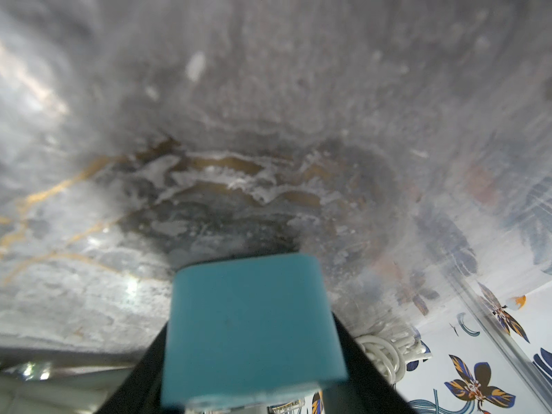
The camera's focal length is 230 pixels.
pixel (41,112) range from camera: 3.1 cm.
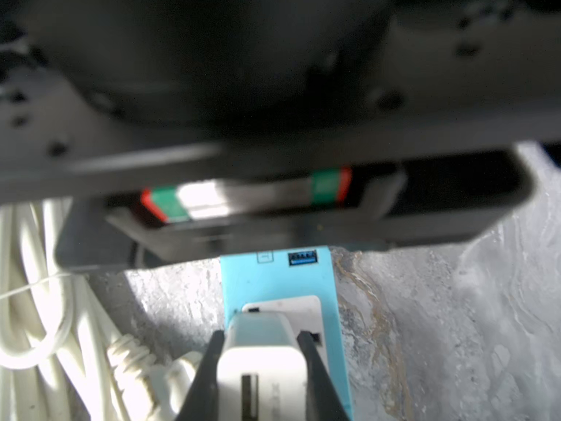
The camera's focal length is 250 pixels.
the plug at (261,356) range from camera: 6.9 cm.
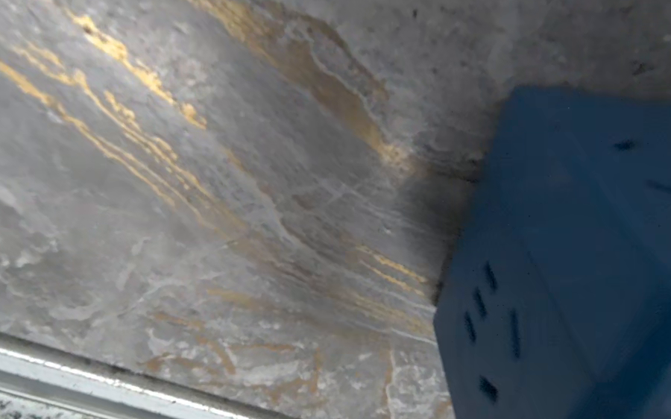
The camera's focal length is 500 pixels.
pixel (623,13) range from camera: 9.8 cm.
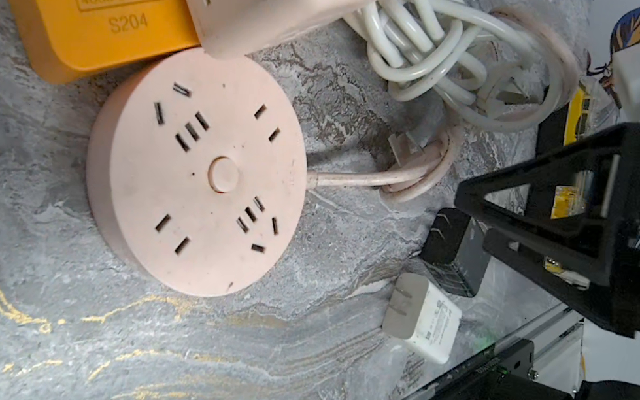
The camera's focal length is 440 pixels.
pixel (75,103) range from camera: 16.8 cm.
